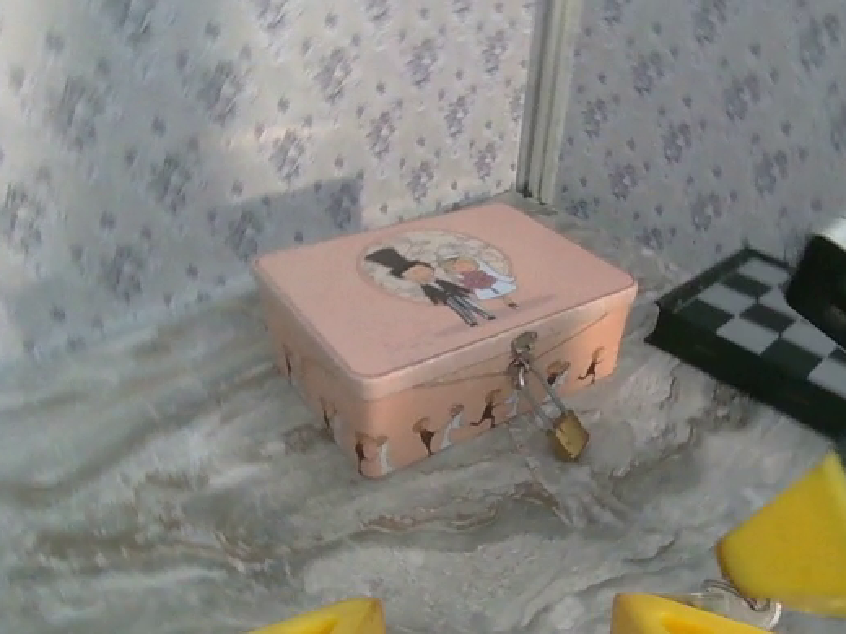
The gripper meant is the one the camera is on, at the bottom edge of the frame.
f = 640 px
What forward advance puts the fingertips level with the pink picture tin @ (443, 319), in centimeters? Round it. 34
How far is the small brass padlock laterally from where the fingertips are, in centimeters? Round it. Use signs: + is right. 5
What is the forward (approach-axis) distance from the jaw tips to the small brass padlock, in centimeters? Round it. 32
